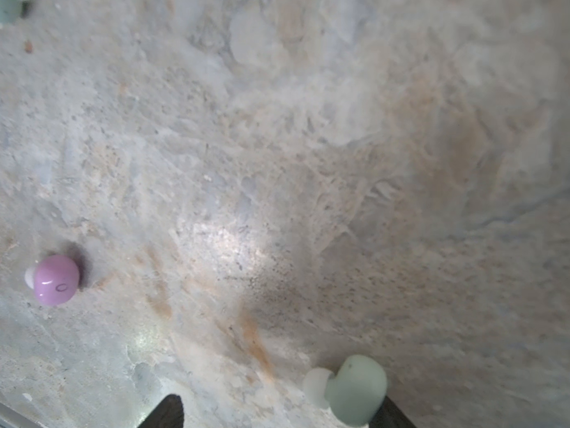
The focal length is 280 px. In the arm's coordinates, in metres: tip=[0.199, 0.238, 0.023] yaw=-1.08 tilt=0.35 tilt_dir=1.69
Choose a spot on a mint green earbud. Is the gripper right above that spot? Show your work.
Mint green earbud: at (356, 391)
Where the gripper would land: (285, 379)
Error right in the image ≈ 0.026 m
Error up in the image ≈ 0.012 m (as if seen from straight overhead; perspective puts the point's pixel below the landing spot)
Image right, in the arm's axes = (cos(yaw), sin(yaw)) = (cos(-1.08), sin(-1.08)) = (0.471, -0.882)
Image up, in the arm's axes = (-sin(yaw), cos(yaw)) = (0.882, 0.471)
Move = error right · image right + error up · image up = 0.026 · (0.471, -0.882) + 0.012 · (0.882, 0.471) = (0.023, -0.017) m
Target = tip + move = (0.199, 0.238) + (0.023, -0.017) = (0.222, 0.221) m
Length of the move = √(0.023² + (-0.017)²) = 0.029 m
Lined up (within 0.02 m)? 0.029 ≥ 0.02, so no
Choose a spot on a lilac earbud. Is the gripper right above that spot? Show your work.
Lilac earbud: at (56, 279)
Where the gripper would land: (285, 379)
Error right in the image ≈ -0.094 m
Error up in the image ≈ 0.031 m
Image right, in the arm's axes = (cos(yaw), sin(yaw)) = (cos(-1.08), sin(-1.08)) = (0.471, -0.882)
Image up, in the arm's axes = (-sin(yaw), cos(yaw)) = (0.882, 0.471)
Move = error right · image right + error up · image up = -0.094 · (0.471, -0.882) + 0.031 · (0.882, 0.471) = (-0.017, 0.098) m
Target = tip + move = (0.199, 0.238) + (-0.017, 0.098) = (0.182, 0.336) m
Length of the move = √((-0.017)² + 0.098²) = 0.099 m
Lined up (within 0.02 m)? 0.099 ≥ 0.02, so no
